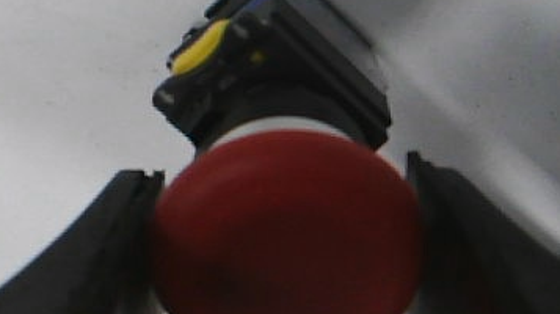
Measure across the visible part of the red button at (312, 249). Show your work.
True span ≈ 3.8 cm
Opposite edges: (151, 249), (421, 249)
Span in the image = 421 − 151 = 270 px
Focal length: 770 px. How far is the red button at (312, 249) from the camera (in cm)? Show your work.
Distance = focal length × true span ÷ span in the image = 770 × 3.8 ÷ 270 = 10.8 cm
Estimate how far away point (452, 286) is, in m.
0.101
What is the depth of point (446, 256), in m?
0.105
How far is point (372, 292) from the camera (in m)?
0.107
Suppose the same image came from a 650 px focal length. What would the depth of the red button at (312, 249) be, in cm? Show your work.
Distance = focal length × true span ÷ span in the image = 650 × 3.8 ÷ 270 = 9.1 cm
